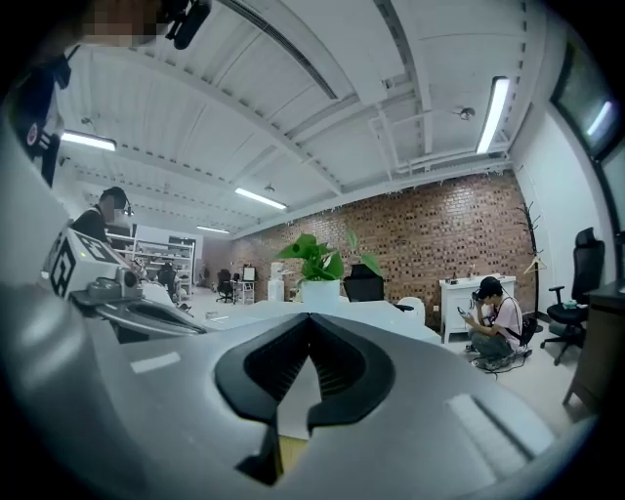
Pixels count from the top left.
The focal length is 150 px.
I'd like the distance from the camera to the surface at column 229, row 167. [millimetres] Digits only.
2316

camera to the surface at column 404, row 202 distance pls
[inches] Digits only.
90.4

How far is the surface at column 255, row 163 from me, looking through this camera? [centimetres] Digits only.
222.4

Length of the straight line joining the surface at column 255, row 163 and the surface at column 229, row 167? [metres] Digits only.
0.549

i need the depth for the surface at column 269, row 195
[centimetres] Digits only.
343.1

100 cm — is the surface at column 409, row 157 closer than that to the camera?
No

